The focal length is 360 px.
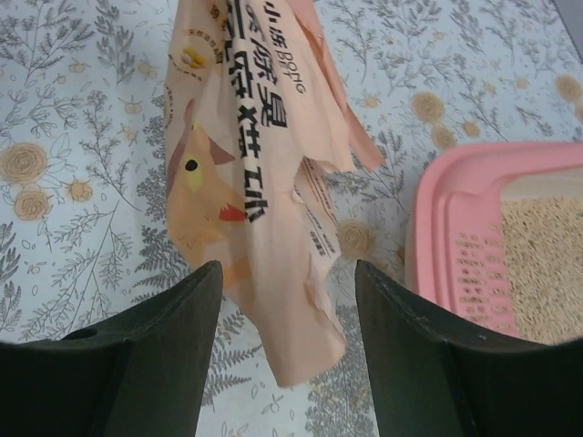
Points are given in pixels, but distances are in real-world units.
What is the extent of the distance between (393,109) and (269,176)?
0.26 m

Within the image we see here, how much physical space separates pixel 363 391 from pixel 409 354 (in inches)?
9.86

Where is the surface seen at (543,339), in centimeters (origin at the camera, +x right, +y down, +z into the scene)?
(22.7, 10.5, 31.9)

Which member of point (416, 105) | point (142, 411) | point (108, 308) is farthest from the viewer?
point (416, 105)

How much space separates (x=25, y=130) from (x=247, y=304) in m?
0.27

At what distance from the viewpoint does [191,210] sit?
233 mm

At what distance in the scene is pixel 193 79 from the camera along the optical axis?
0.25 metres

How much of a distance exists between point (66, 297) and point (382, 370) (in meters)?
0.28

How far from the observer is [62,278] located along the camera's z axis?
29.0 centimetres

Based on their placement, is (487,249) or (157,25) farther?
(157,25)

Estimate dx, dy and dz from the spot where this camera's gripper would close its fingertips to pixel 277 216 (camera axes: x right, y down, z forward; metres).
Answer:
(-0.006, -0.022, 0.037)

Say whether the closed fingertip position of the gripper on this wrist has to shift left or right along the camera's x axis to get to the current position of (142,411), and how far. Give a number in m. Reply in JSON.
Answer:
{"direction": "left", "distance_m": 0.029}

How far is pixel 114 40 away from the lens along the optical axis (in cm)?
35.9

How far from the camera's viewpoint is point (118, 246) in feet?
1.00

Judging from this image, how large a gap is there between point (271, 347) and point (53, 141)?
0.28 metres

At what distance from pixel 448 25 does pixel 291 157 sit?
1.221 ft

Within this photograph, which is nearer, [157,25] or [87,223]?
[87,223]

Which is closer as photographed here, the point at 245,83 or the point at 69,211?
the point at 245,83

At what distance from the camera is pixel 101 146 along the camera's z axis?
1.071 feet

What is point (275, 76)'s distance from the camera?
20.4 centimetres

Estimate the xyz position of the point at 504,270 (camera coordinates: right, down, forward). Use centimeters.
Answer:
(15.6, 3.5, 26.0)

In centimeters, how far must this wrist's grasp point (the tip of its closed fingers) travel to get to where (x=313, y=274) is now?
5.2

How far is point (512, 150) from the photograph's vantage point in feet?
0.90

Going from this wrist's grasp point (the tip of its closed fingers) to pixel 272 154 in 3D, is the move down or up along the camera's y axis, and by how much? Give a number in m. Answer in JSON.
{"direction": "up", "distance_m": 0.055}

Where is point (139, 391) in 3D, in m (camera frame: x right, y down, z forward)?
(-0.030, 0.033, 0.070)

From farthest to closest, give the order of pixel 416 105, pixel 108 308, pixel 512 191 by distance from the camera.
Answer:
pixel 416 105, pixel 512 191, pixel 108 308

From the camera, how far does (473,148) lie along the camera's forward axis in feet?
0.95
